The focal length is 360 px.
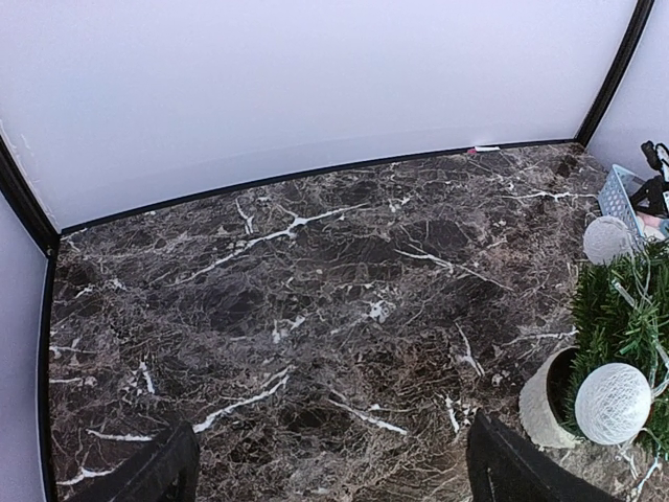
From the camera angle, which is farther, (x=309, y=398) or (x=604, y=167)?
(x=604, y=167)

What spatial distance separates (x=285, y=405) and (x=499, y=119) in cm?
63.9

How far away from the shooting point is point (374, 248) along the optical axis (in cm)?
45.9

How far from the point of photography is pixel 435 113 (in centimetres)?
56.9

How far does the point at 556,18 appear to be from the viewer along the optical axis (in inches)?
18.24

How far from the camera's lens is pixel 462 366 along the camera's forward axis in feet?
1.193

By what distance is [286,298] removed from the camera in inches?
15.96

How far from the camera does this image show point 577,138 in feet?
2.494

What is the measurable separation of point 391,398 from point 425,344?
75 mm

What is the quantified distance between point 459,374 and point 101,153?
0.528 m

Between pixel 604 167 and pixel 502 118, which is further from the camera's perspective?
pixel 604 167

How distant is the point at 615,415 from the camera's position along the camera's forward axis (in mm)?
141

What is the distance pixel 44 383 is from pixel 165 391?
167mm

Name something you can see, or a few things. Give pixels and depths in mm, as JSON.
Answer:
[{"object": "white ball", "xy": [612, 402], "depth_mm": 145}]

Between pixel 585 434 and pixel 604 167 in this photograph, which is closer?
pixel 585 434

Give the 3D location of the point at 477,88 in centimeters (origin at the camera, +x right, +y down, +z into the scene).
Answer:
(26.7, -28.9, 55.0)

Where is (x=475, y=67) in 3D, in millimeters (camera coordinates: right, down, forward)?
(251, -311, 513)

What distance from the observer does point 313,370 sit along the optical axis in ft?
1.161
